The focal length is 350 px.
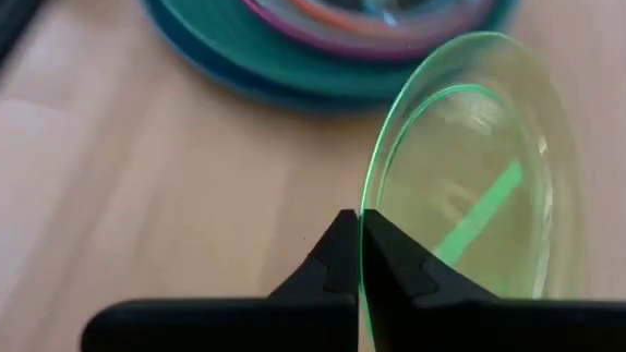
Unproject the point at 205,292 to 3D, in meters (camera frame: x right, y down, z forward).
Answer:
(-0.054, 0.059, 0.179)

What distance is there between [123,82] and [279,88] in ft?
0.329

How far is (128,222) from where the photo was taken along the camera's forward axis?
189mm

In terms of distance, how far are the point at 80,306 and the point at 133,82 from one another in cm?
13.0

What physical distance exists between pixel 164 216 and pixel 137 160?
3.7cm

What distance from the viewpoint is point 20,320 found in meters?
0.170

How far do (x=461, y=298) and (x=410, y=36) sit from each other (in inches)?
6.76

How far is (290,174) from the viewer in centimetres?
20.5

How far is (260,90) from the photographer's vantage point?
7.90 inches

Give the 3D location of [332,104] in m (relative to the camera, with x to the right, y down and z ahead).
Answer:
(0.011, -0.041, 0.200)

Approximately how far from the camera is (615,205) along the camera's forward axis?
0.212 metres

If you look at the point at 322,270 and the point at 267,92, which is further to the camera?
the point at 267,92

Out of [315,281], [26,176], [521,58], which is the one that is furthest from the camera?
[521,58]

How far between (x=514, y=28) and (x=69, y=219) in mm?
315

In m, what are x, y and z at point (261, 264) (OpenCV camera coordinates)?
(-0.027, 0.046, 0.186)

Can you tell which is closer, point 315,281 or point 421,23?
point 315,281

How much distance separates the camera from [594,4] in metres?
0.271

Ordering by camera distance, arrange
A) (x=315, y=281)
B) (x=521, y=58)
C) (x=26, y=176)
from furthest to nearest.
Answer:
(x=521, y=58)
(x=26, y=176)
(x=315, y=281)

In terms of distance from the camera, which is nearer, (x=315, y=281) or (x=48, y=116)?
(x=315, y=281)

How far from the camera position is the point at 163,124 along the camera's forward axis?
21.0cm

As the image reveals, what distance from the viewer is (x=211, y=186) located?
0.653ft

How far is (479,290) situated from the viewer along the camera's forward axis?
6.2cm

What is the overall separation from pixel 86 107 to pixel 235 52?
98 mm
